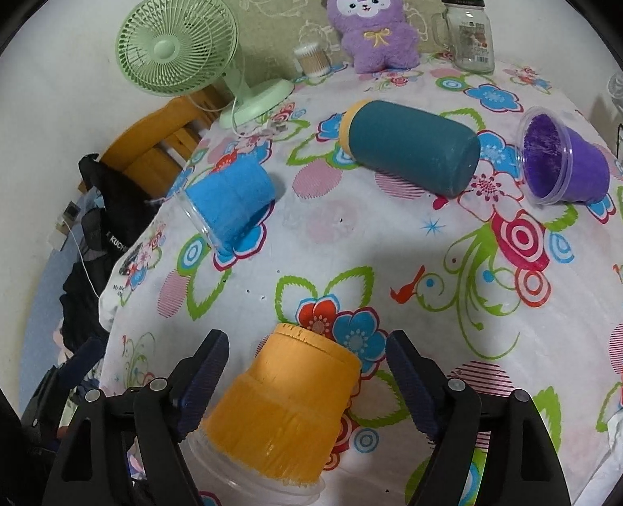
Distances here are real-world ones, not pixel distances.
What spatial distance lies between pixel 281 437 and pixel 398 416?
7.3 centimetres

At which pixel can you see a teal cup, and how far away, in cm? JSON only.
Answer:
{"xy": [410, 146], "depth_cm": 15.7}

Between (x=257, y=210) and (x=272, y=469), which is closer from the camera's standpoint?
(x=272, y=469)

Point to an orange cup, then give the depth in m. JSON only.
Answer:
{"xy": [284, 408], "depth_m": 0.092}

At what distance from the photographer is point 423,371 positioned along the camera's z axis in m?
0.076

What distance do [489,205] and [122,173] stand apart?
1.066 metres

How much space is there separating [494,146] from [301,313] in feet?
0.789

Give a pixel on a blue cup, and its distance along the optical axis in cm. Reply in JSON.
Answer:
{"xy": [232, 202], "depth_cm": 20.6}

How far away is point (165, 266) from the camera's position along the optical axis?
0.276 metres

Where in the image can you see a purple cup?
(559,158)

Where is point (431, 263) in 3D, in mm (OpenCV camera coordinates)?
(81, 6, 155)

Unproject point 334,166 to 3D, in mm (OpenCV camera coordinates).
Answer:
(23, -88, 241)

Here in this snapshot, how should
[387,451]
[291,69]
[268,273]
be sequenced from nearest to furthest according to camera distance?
[387,451]
[268,273]
[291,69]

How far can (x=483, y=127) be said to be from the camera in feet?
0.645

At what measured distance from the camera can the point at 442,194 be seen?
0.168 m

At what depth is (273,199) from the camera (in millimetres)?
240

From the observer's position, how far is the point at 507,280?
0.126 meters

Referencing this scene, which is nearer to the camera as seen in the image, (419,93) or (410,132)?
(410,132)

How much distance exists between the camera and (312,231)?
0.209 meters

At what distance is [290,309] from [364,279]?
5.8 centimetres

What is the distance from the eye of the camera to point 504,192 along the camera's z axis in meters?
0.155
